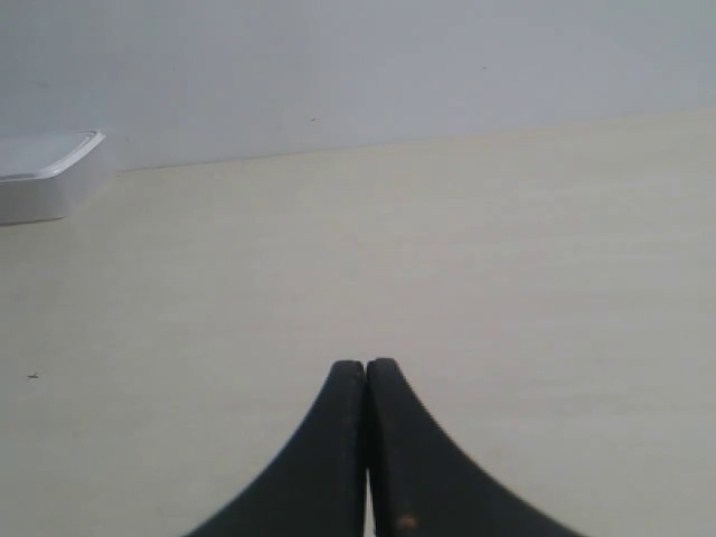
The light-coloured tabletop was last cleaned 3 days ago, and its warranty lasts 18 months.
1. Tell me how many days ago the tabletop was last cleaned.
3 days ago
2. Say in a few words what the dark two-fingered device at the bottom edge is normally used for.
Gripping and picking up objects
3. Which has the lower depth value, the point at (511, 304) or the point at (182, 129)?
point at (511, 304)
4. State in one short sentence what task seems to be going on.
No clear task is visible; the gripper is just held over a mostly empty surface.
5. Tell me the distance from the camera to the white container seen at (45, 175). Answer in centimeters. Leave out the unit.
62.9
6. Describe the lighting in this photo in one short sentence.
The lighting is soft and fairly dim, with no harsh shadows.
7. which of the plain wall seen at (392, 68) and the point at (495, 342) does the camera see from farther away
plain wall seen at (392, 68)
